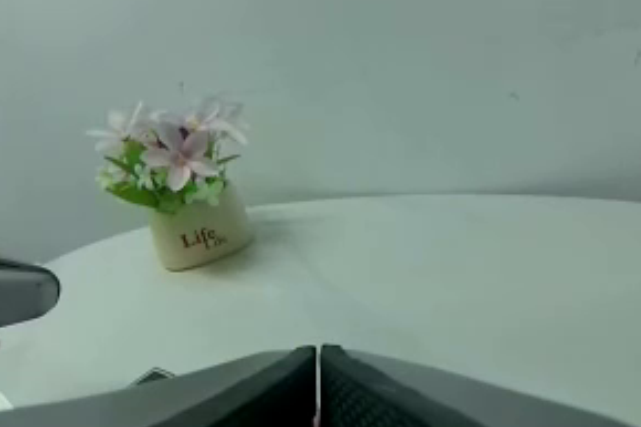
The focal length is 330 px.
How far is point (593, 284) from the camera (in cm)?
22.6
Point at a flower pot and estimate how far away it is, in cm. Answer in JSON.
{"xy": [200, 233], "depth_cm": 36.6}
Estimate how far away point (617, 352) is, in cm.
16.4
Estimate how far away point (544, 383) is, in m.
0.164
